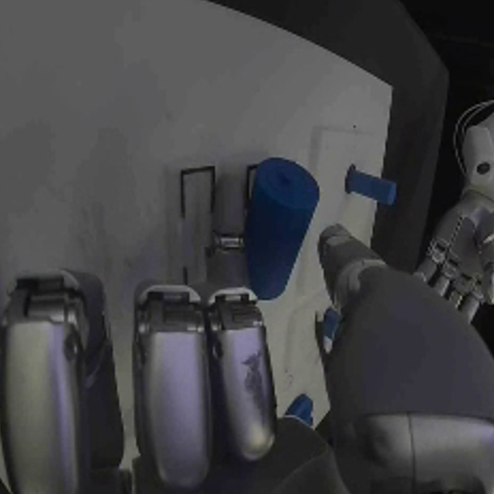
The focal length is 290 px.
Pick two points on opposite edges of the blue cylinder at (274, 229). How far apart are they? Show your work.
True size ≈ 2.8 cm
Edges: (245, 224), (302, 234)
Size in the image = √((302 - 245)² + (234 - 224)²) = 58 px
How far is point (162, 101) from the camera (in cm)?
11.4
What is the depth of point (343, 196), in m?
0.25
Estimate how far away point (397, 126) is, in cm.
33.7
